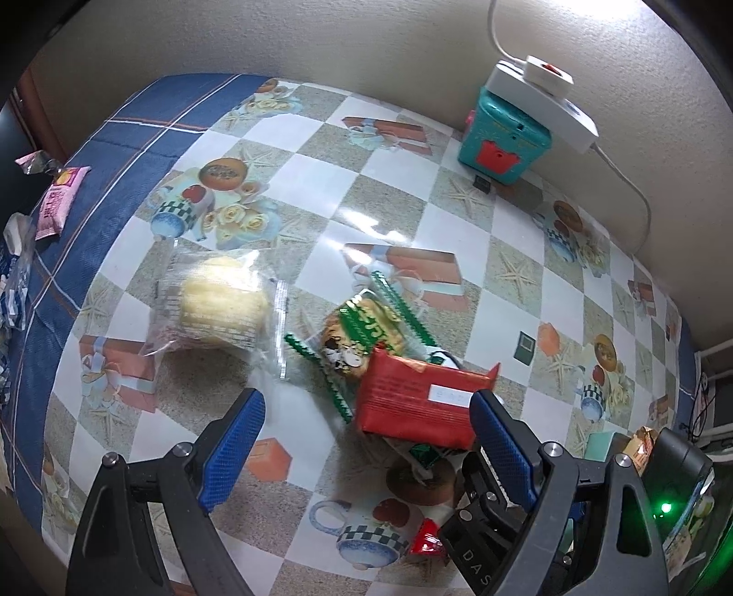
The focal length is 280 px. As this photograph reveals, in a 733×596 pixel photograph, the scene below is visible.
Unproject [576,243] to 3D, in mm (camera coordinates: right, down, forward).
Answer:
(254, -86, 262)

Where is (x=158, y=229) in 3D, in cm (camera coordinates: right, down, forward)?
(-17.6, -7.3, 18.4)

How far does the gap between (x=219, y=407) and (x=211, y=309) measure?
0.218ft

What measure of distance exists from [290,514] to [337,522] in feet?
0.102

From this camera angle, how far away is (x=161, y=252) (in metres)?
0.179

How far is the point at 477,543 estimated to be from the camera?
9.2cm

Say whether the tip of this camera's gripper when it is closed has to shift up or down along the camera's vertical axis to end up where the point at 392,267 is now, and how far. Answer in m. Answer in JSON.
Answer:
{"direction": "up", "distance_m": 0.070}

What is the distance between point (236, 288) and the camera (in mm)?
145

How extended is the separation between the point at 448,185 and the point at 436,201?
0.095ft

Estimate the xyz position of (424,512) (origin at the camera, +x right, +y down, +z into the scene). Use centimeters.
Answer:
(4.1, 13.6, 15.7)

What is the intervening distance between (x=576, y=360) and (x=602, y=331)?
0.067 m

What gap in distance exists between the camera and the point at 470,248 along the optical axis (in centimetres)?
22.4

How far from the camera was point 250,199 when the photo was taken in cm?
20.5

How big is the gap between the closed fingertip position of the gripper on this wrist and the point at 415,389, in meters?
0.025

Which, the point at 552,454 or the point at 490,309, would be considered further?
the point at 490,309

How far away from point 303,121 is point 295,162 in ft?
0.235

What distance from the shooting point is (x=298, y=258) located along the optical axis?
0.196 meters

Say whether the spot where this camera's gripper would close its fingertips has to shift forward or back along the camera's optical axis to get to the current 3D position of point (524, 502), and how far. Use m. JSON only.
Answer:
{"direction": "back", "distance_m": 0.073}

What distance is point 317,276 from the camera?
194 millimetres

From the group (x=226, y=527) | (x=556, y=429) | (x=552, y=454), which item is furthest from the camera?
(x=556, y=429)

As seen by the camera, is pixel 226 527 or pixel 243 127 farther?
pixel 243 127

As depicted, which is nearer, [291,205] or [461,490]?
[461,490]

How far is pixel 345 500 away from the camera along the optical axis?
0.501 feet

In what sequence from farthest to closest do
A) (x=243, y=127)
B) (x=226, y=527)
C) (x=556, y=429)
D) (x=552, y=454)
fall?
(x=243, y=127) → (x=556, y=429) → (x=226, y=527) → (x=552, y=454)

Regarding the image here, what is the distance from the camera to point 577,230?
0.268 metres

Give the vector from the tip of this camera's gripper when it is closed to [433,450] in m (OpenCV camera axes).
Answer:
(0.040, 0.044, 0.017)

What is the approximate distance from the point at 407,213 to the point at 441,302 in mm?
81
